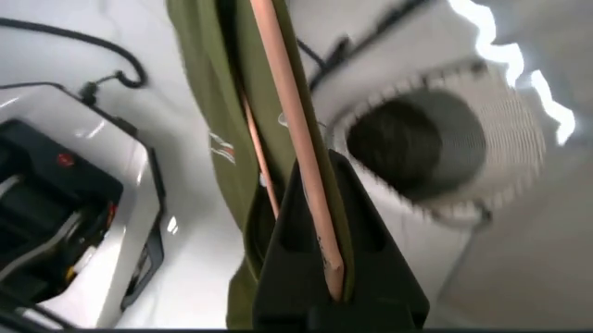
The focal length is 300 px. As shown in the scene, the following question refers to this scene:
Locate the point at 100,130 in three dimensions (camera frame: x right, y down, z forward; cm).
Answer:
(-44.3, -8.0, 67.2)

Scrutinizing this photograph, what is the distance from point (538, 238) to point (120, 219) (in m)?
1.31

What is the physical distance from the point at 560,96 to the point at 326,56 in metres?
1.02

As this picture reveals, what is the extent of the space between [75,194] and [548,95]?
172.9 centimetres

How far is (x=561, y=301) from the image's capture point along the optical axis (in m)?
0.89

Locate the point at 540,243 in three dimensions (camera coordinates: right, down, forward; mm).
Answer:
(847, 270, 1021)

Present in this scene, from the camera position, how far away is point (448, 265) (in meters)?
1.20

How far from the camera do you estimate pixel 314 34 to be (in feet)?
3.40

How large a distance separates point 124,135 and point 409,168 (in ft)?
2.88

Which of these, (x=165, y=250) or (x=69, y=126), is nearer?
(x=69, y=126)

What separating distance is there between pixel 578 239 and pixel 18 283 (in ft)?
5.09

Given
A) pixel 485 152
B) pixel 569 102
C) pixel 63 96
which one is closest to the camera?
pixel 63 96

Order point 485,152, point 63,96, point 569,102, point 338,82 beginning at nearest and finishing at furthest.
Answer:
point 63,96 < point 485,152 < point 338,82 < point 569,102

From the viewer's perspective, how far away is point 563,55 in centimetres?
108.0

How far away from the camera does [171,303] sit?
0.95 metres

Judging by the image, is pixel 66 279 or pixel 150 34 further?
pixel 150 34

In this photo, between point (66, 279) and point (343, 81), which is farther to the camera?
point (343, 81)

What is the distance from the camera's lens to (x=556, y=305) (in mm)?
895

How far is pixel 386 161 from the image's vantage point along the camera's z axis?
1.08 meters

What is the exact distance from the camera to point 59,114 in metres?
0.65

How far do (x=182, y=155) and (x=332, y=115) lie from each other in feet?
1.72

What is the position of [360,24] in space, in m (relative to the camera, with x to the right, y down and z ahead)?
(0.236, -0.513, 1.078)

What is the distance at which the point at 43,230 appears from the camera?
67.2 centimetres
